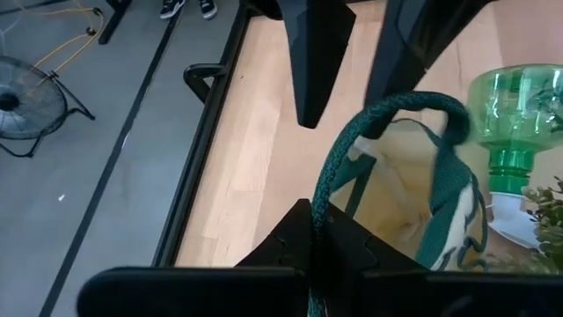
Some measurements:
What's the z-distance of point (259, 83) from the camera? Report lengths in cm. Point (259, 83) appears at a camera distance of 45.5 cm.
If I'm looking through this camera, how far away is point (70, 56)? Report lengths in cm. Seen from the camera, point (70, 56) lies at a depth of 239.9 cm.
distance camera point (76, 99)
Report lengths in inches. From where the picture was taken, point (76, 99) is about 77.1 in away.
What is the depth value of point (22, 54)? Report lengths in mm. From where the picture was taken, point (22, 54) is about 2653 mm away.
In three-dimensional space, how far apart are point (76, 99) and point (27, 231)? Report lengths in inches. As the crow flies, point (76, 99) to point (27, 231) is 35.3 in.
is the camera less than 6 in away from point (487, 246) No.
